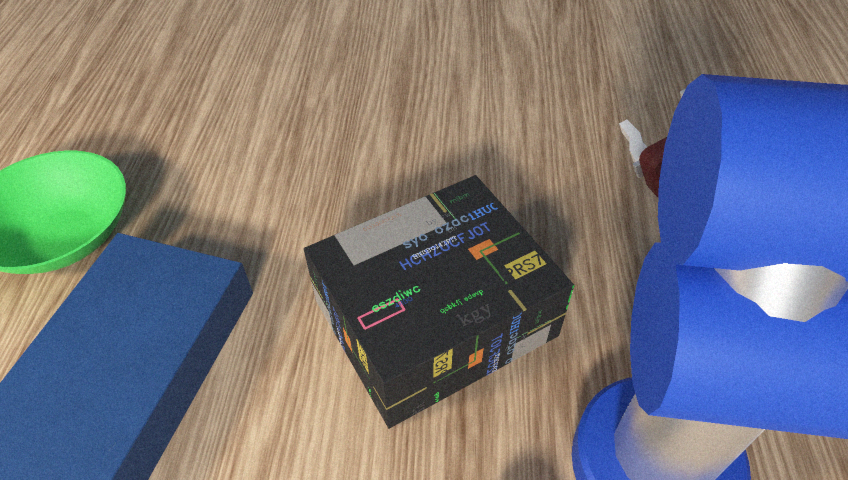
Which one's nearer, the box at [436, 296] or the bowl at [57, 209]? Answer in a sentence.
Answer: I'd say the box.
Does the spot at pixel [343, 331] lie beyond 0.88 m of the camera?
Answer: Nope.
Can you tell me which is farther away, the spot at pixel [277, 334] or the spot at pixel [315, 114]? Answer in a sentence.
Answer: It would be the spot at pixel [315, 114].
